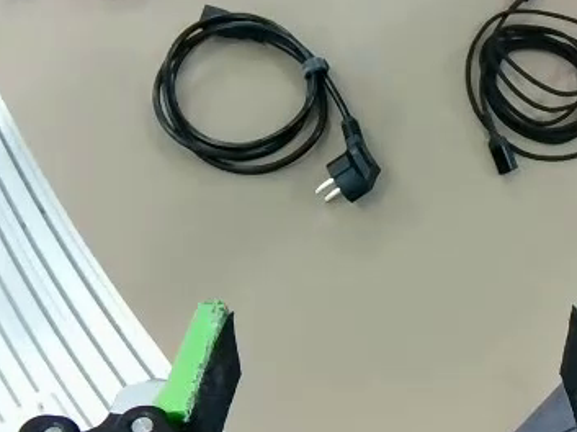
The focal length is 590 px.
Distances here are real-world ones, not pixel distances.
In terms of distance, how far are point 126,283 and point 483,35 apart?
1.275ft

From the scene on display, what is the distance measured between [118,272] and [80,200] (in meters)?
0.074

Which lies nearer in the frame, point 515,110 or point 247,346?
point 247,346

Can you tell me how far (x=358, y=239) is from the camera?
1.536 ft

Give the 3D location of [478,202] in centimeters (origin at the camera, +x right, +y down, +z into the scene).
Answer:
(15.6, -1.0, 47.1)

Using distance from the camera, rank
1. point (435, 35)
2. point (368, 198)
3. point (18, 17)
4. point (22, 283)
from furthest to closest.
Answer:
point (22, 283), point (18, 17), point (435, 35), point (368, 198)

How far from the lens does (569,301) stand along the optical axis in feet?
1.443

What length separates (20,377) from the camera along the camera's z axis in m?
0.598

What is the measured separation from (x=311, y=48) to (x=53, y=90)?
250 millimetres

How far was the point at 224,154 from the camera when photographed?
49.0cm

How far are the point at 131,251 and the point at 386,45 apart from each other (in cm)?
28.9

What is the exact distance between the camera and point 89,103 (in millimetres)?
522

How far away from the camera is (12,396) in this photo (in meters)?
0.591

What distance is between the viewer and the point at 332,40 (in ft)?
1.723

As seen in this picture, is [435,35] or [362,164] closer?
[362,164]

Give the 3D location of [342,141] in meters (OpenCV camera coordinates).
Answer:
(0.045, -0.062, 0.494)

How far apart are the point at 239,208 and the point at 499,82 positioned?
25.8cm

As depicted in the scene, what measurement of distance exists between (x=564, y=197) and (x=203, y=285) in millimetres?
310

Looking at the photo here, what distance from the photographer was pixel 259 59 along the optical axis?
1.720ft

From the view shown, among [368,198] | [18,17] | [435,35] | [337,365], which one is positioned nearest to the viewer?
[337,365]

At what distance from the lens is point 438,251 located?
1.511 feet

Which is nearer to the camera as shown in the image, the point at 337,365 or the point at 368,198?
the point at 337,365

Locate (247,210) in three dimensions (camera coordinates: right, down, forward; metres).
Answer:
(-0.033, -0.004, 0.481)
